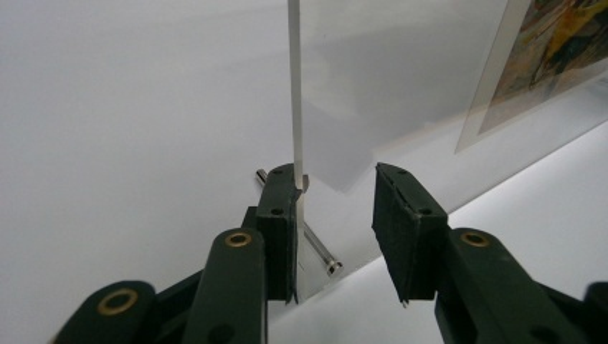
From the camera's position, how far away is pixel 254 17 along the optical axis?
0.275m

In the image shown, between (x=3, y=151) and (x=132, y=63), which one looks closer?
(x=3, y=151)

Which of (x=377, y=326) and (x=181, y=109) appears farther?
(x=181, y=109)

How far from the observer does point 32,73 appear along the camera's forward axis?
199 mm

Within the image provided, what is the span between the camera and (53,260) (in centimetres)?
13.3

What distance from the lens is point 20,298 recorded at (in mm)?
123

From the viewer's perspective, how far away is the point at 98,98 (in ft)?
0.634

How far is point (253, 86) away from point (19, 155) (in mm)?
137

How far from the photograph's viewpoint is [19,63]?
0.203 meters

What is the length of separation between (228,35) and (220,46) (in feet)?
0.061

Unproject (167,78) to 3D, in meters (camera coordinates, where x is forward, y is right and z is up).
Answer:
(0.212, -0.094, 0.065)

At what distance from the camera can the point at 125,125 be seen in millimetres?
183

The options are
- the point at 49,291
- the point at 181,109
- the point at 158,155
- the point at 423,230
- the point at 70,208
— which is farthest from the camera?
the point at 181,109

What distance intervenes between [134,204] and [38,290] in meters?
0.049

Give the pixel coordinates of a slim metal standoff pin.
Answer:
(319,251)

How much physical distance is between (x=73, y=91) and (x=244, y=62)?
112mm

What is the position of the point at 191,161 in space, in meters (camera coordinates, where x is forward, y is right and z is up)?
(0.173, -0.063, 0.006)

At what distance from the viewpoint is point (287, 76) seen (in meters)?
0.228
